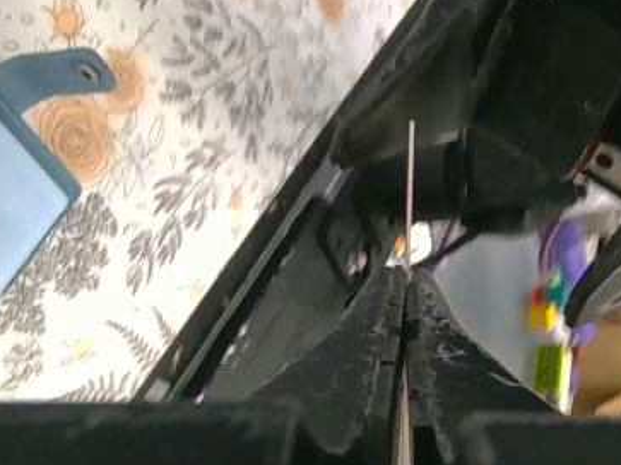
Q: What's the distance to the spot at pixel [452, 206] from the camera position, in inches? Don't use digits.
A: Twenty-one inches.
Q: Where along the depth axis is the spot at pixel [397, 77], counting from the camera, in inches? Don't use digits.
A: Seven inches.
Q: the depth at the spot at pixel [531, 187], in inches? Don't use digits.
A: Nineteen inches.
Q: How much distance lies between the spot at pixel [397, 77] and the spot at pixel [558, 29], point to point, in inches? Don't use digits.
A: Three inches.
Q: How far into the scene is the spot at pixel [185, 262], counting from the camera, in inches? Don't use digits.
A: Fifteen inches.
